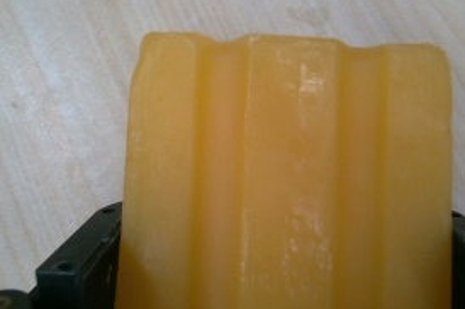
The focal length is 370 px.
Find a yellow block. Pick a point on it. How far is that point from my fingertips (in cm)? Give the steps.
Where the fingertips would meet: pixel (266, 214), depth ~ 11.2 cm
Yellow block: pixel (284, 277), depth ~ 6.8 cm
Forward = object depth - fingertip depth = 6.8 - 11.2 = -4.4 cm
Right of the fingertips ~ 0.0 cm
Down from the fingertips ~ 0.9 cm
Distance = sqrt(forward**2 + right**2 + down**2) = sqrt((-4.4)**2 + 0.0**2 + 0.9**2) = 4.5 cm
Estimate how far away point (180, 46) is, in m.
0.07
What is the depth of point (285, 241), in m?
0.07
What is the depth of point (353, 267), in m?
0.07
